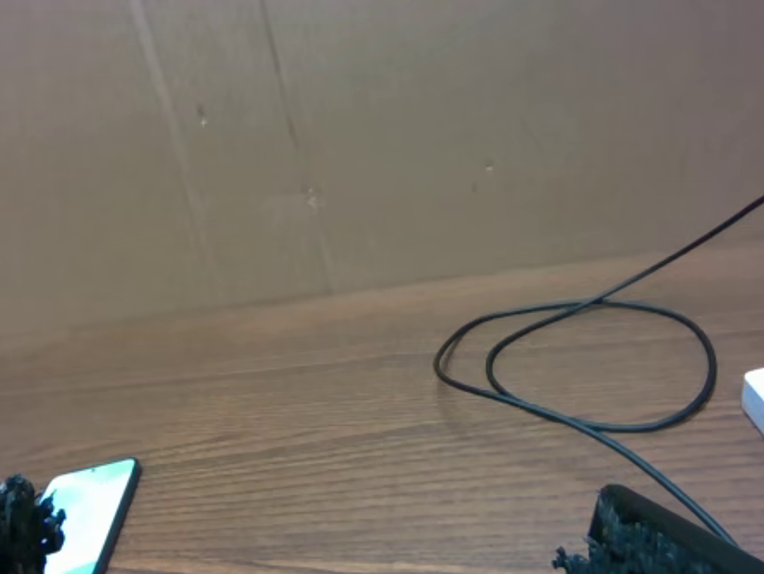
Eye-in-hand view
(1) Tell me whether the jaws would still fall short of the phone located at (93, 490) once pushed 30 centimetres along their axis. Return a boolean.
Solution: false
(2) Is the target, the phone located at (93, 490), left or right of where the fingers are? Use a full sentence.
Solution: Aligning the TCP with the phone located at (93, 490) requires a shift to the left.
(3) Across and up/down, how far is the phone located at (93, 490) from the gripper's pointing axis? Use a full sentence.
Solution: The alignment correction needed for the phone located at (93, 490) in the gripper's own frame is 17.2 centimetres to the left and 22.4 centimetres down.
